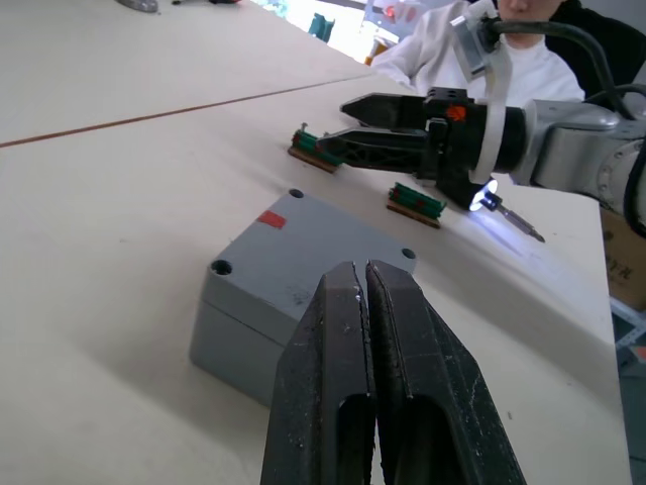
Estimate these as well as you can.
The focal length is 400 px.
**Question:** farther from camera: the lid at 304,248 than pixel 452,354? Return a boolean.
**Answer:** True

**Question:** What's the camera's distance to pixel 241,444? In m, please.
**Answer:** About 0.150 meters.

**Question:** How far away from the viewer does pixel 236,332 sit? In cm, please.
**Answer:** About 14.9 centimeters.

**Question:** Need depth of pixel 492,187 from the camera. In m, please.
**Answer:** About 0.387 meters.

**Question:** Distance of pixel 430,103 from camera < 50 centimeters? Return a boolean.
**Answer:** True

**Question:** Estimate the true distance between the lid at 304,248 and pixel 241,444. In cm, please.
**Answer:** About 8.0 centimeters.

